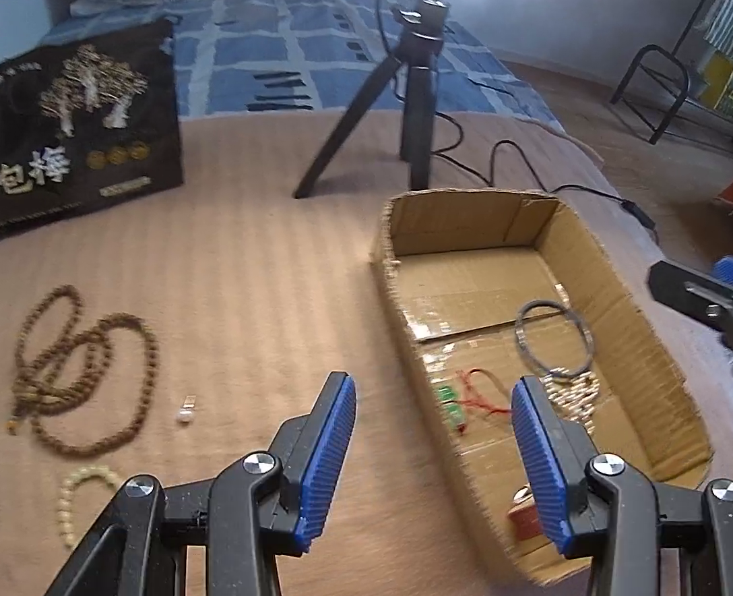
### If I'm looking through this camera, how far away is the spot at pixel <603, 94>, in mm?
About 1566 millimeters.

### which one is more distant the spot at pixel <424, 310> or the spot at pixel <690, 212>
The spot at pixel <690, 212>.

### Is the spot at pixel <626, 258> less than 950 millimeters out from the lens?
Yes.

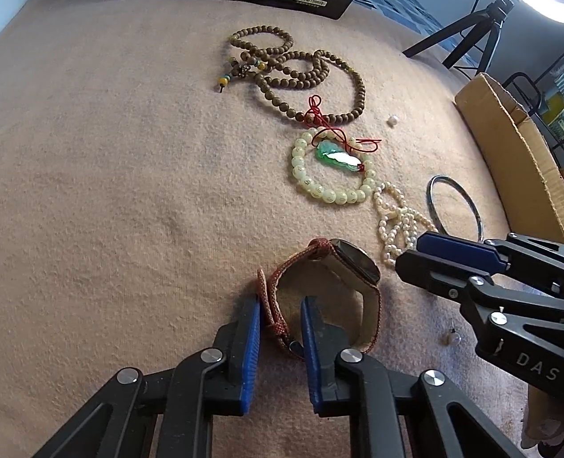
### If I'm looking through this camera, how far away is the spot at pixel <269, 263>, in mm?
About 132 millimeters.

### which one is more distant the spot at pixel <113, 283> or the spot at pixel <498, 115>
The spot at pixel <498, 115>.

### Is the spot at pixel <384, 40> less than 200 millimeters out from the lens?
No.

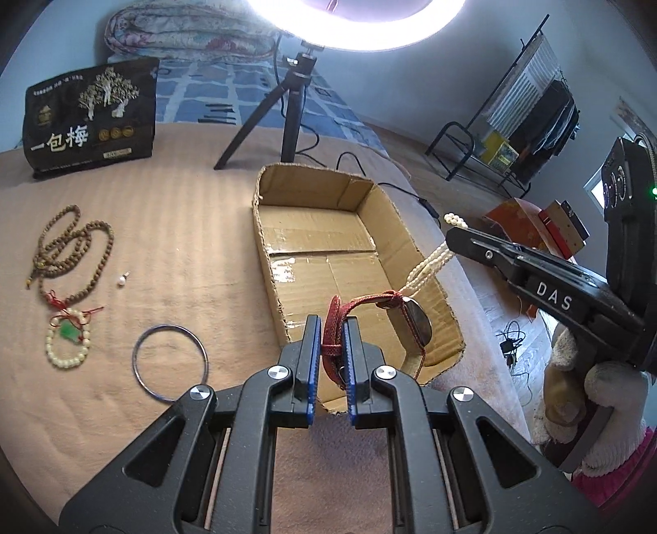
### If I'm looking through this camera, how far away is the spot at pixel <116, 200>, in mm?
About 223 millimeters.

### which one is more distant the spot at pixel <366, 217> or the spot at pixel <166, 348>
The spot at pixel <366, 217>.

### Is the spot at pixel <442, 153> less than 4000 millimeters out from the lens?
Yes.

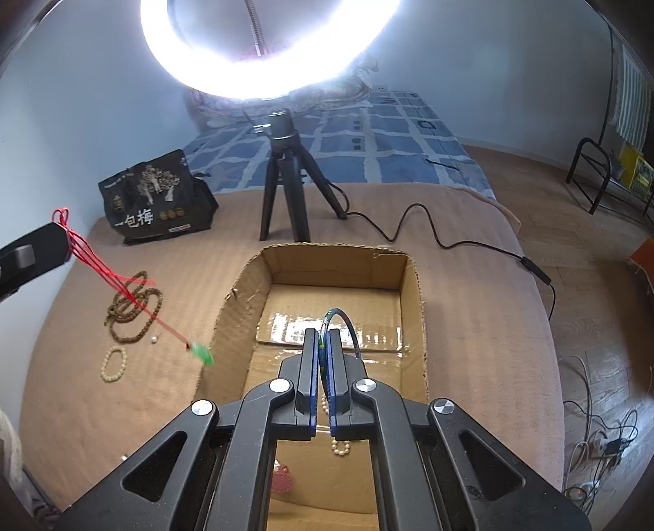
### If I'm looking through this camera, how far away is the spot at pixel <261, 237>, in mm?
About 368 millimeters.

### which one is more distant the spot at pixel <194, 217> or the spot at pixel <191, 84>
The spot at pixel <194, 217>.

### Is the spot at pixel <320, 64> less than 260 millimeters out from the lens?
Yes.

